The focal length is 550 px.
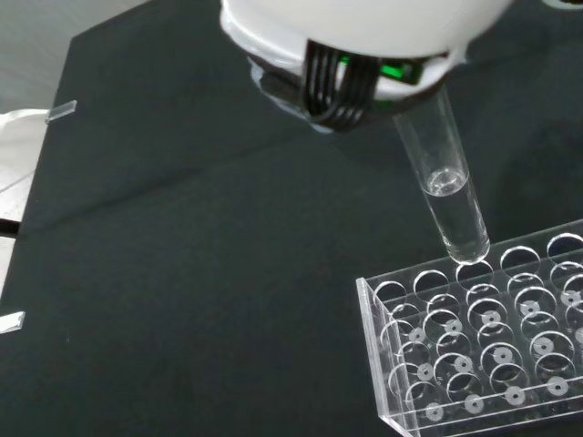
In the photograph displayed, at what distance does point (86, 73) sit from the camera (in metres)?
0.730

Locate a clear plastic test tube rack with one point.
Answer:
[483, 346]

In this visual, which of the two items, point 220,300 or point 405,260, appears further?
point 220,300

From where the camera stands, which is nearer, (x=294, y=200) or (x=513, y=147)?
(x=513, y=147)

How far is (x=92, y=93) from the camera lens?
0.699 meters

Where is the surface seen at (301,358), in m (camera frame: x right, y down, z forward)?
(0.005, 0.100, 0.399)

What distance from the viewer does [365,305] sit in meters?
0.316

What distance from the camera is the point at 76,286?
0.534 metres

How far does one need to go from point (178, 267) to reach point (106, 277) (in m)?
0.081

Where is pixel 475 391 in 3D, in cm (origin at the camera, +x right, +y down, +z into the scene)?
(10.9, 10.3, 33.7)

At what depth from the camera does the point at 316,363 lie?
39.2 centimetres

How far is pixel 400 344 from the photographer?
1.176ft

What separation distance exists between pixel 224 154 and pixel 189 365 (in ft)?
0.681

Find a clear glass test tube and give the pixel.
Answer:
[444,185]

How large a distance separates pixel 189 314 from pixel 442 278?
0.209 metres

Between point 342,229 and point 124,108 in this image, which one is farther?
point 124,108

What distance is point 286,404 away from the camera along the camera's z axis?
386mm

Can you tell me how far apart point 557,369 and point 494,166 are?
0.506 feet

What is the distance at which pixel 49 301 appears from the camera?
540 mm
